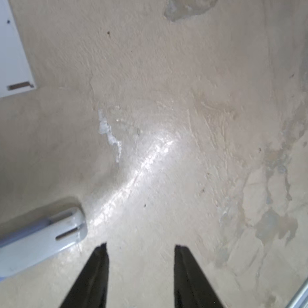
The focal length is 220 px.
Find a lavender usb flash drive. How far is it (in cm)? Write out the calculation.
Location: (24, 244)
Opposite edges: (15, 231), (32, 266)
Span in pixels = √((32 − 15)² + (266 − 231)²) = 39 px
True span ≈ 1.9 cm
Distance = focal length × true span / span in pixels = 220 × 1.9 / 39 = 10.7 cm
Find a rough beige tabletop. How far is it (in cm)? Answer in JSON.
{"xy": [139, 163], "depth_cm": 12.9}
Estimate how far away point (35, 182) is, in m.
0.112
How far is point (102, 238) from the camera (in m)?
0.129
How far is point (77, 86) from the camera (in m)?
0.110
